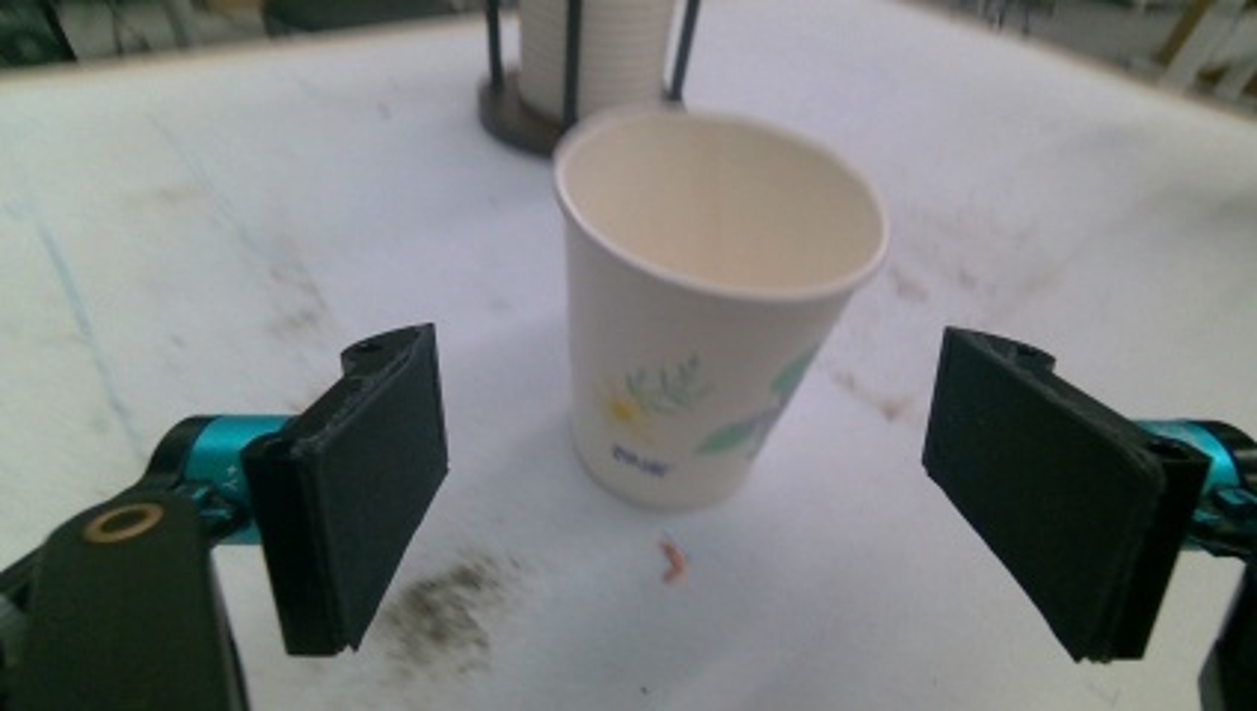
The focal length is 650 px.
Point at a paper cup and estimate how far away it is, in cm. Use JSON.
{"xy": [712, 312], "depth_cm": 11.4}
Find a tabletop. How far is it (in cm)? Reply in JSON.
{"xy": [223, 223], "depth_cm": 24.0}
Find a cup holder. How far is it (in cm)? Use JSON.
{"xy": [585, 69], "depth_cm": 28.8}
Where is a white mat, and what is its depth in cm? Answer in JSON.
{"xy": [1039, 179], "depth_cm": 34.9}
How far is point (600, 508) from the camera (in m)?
0.17
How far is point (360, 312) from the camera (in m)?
0.21
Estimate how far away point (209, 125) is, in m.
0.29
